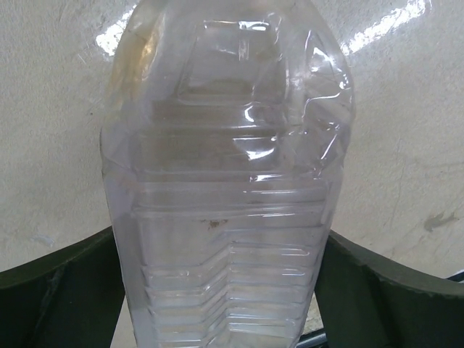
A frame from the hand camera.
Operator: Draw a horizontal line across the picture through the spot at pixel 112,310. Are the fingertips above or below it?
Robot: above
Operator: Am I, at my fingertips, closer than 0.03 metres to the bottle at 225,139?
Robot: no
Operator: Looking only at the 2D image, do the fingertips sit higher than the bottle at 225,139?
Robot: no
